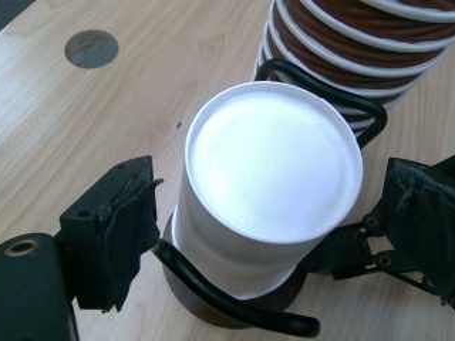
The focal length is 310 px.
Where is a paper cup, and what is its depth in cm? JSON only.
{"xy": [272, 181], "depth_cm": 9.2}
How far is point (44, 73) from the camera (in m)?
0.280
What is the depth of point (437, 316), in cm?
23.1
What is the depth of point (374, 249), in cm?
24.6
